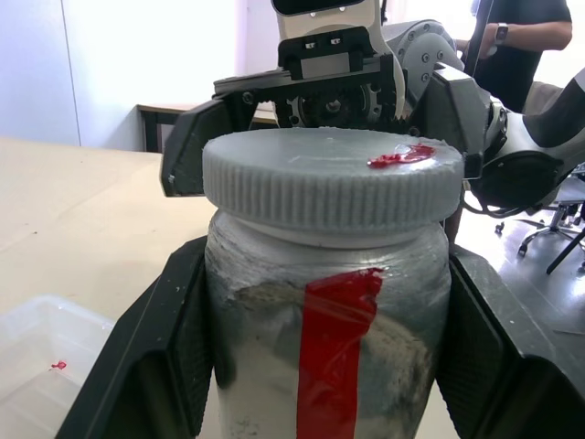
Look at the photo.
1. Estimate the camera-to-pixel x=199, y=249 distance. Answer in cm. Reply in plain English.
It's roughly 8.1 cm from the lens.
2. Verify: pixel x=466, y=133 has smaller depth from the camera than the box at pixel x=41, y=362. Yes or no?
Yes.
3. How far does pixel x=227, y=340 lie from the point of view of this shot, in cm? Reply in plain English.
7.2 cm, roughly.
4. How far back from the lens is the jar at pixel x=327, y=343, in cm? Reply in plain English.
6.4 cm or so.
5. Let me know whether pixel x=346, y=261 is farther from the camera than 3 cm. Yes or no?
Yes.
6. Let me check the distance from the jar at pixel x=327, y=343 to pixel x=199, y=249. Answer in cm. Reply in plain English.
Somewhere around 3.6 cm.
